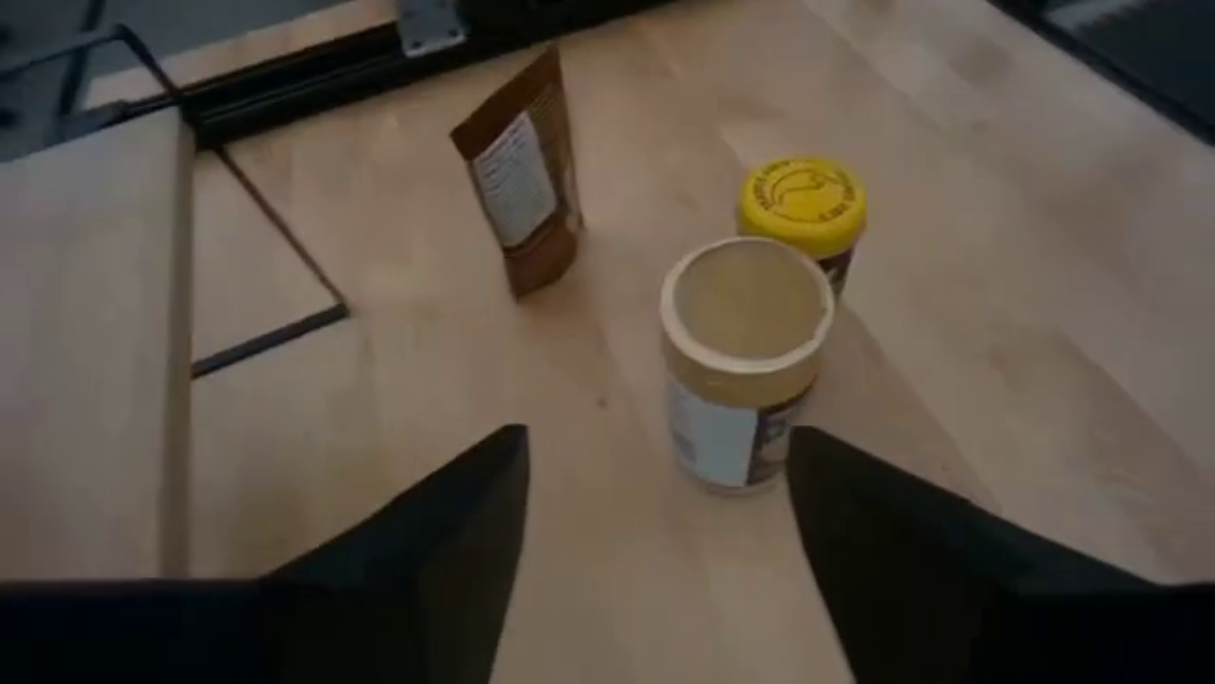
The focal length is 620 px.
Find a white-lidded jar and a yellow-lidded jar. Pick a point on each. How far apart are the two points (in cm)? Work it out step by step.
White-lidded jar: at (748, 301), depth ≈ 22.0 cm
Yellow-lidded jar: at (803, 196), depth ≈ 23.3 cm
Difference in the image plane ≈ 4.7 cm
Depth difference = 23.3 - 22.0 = 1.3 cm
Straight-line distance = sqrt(difference in the image plane^2 + depth difference^2) = sqrt(4.7^2 + 1.3^2) = 4.9 cm
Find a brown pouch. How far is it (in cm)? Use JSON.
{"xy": [513, 139], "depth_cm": 29.1}
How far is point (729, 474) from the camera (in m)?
0.263
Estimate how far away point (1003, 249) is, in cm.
34.1
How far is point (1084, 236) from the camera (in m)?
0.339
